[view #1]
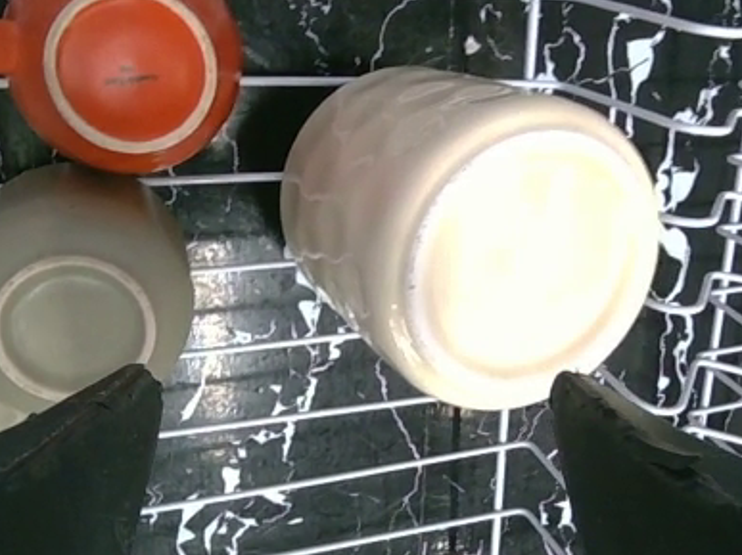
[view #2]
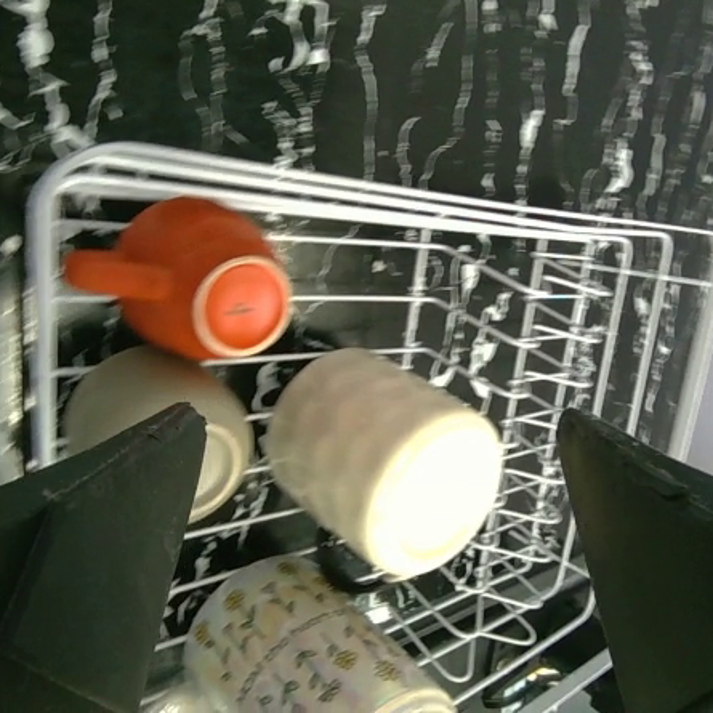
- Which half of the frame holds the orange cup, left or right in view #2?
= left
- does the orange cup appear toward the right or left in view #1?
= left
